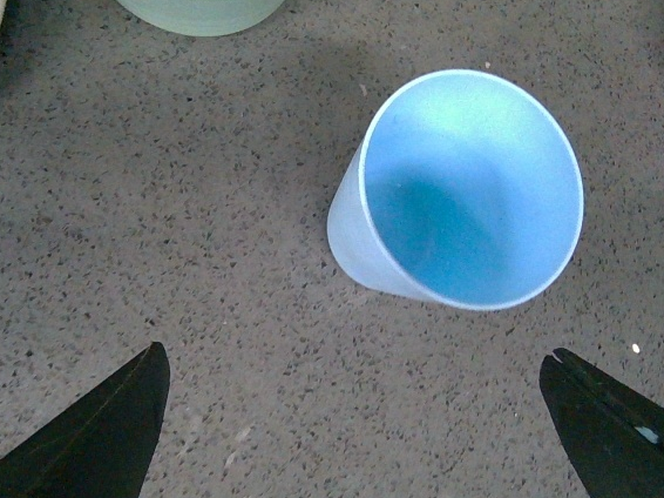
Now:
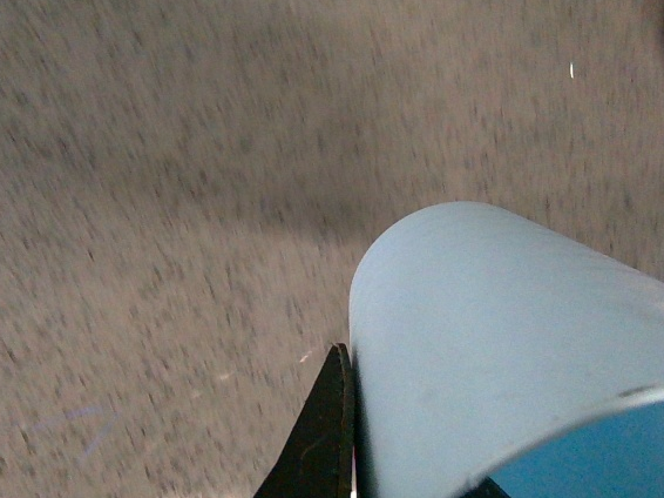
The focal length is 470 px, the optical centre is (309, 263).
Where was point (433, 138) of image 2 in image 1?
hidden
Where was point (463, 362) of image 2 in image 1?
moved
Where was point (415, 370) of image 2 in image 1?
moved
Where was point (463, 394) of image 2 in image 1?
moved
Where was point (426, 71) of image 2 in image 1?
hidden
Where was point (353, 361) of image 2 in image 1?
on the gripper
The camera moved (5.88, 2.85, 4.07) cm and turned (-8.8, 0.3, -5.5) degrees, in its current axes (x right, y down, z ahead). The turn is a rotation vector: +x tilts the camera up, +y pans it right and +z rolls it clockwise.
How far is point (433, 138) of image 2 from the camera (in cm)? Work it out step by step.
Match in image 1: hidden, so can't triangulate
Depth ≈ 20.0 cm
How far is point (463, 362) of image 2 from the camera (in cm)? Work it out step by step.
Match in image 1: it moved, so can't triangulate
Depth ≈ 6.7 cm
